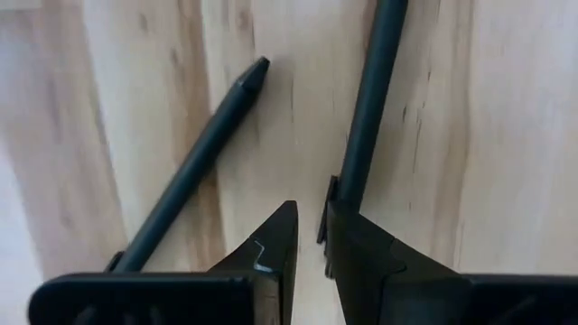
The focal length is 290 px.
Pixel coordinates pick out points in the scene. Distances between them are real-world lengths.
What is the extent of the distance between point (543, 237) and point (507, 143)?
0.045m

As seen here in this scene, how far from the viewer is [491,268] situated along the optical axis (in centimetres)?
12.4

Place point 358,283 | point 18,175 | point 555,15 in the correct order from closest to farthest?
point 358,283 < point 555,15 < point 18,175

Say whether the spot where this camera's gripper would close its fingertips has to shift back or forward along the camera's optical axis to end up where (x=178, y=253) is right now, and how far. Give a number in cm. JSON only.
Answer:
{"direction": "forward", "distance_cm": 1.9}

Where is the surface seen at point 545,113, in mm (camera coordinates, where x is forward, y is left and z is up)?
(108, -94, 19)

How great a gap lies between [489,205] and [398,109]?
5.5 cm

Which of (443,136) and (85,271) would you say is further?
(85,271)

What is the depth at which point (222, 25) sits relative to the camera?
10.4cm

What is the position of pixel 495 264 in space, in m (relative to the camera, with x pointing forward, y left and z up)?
(0.124, -0.088, -0.042)

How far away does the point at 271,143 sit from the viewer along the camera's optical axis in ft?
0.375

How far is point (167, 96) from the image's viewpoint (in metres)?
0.111

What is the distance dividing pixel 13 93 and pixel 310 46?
116mm

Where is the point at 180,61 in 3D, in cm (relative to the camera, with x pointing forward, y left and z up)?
(10.8, 4.1, 3.8)

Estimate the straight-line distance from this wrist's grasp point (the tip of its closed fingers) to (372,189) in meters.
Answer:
0.026

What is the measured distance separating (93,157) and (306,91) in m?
0.090

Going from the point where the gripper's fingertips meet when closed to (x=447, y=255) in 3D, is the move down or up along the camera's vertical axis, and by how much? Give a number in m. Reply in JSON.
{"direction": "down", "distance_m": 0.020}

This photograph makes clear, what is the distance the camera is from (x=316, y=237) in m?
0.124

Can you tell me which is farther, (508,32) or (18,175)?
(18,175)

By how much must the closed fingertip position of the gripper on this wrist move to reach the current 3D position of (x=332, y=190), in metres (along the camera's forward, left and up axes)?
(0.007, -0.006, 0.009)

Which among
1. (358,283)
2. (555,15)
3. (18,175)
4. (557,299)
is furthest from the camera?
(18,175)

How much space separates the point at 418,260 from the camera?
6.3 centimetres

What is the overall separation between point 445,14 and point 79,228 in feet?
0.555

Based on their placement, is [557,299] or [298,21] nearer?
[557,299]

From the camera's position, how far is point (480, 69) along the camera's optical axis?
10.5 centimetres

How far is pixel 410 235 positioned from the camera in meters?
0.122

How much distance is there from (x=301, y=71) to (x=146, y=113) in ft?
0.203

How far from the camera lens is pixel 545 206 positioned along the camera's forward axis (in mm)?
117
